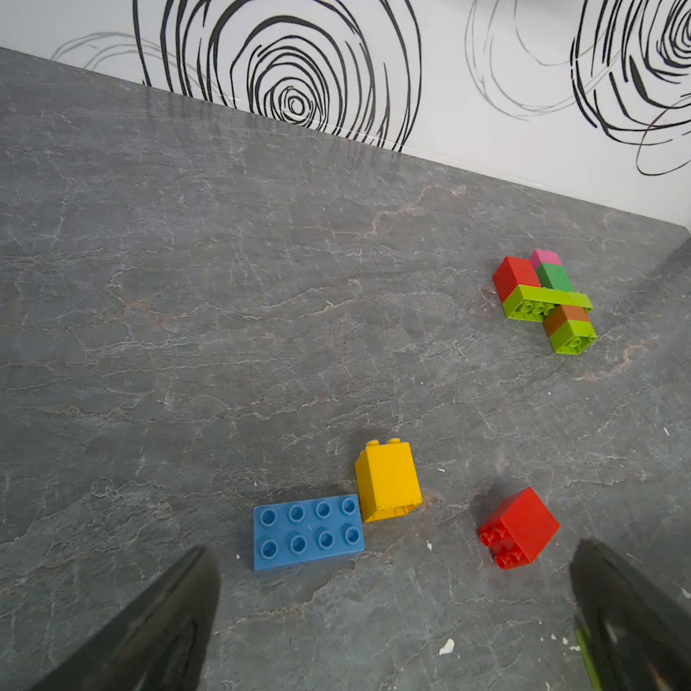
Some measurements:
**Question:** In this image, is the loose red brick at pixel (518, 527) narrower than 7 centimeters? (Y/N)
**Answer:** Y

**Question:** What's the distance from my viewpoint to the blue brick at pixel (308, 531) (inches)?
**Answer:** 9.0 inches

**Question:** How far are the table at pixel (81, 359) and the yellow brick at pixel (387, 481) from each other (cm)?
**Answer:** 21.6 centimeters

